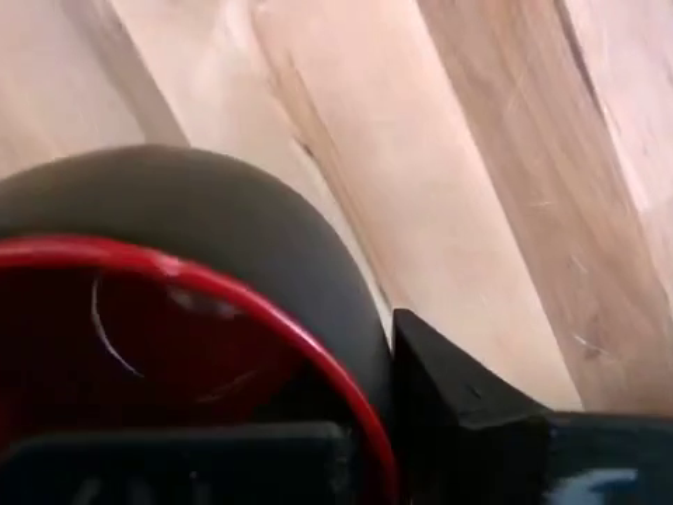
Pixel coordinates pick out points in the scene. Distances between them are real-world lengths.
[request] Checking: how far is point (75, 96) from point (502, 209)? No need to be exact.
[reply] Somewhere around 15 cm.
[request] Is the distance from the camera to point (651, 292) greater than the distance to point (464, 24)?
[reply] yes
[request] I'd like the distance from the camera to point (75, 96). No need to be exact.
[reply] About 15 cm from the camera.
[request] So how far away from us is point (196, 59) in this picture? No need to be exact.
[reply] It's 15 cm away.
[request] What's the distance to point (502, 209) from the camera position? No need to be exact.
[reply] 16 cm, roughly.
